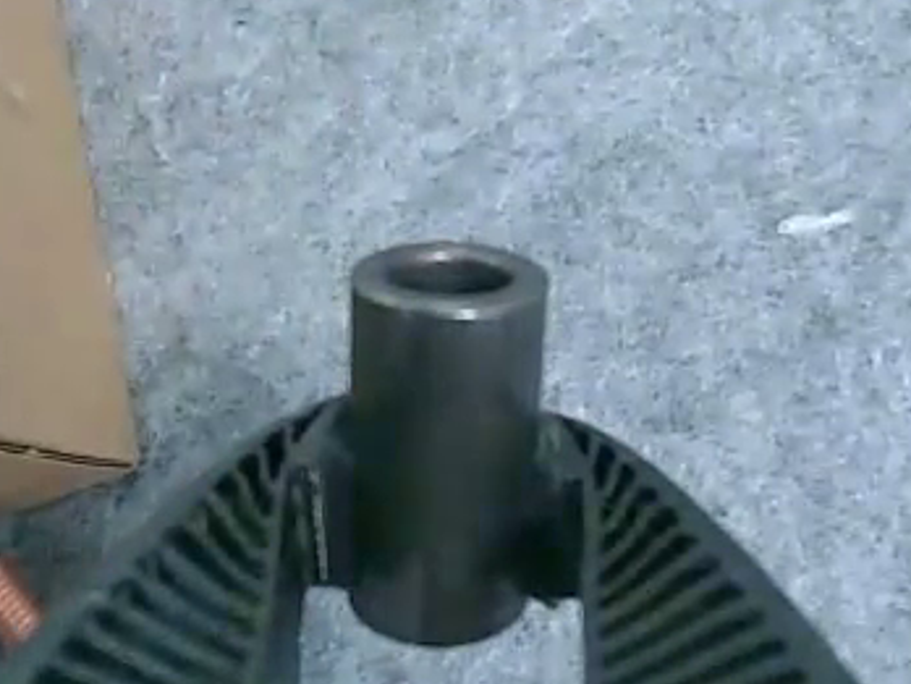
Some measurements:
Input: Judging by the image, how wide do you think the dark sleeve at (441, 373) is? Answer in a sentence.
Output: I'd put it at 1.8 cm.
Input: wondering how long the dark sleeve at (441, 373) is
Answer in a sentence.
Output: It comes to about 4.1 cm.
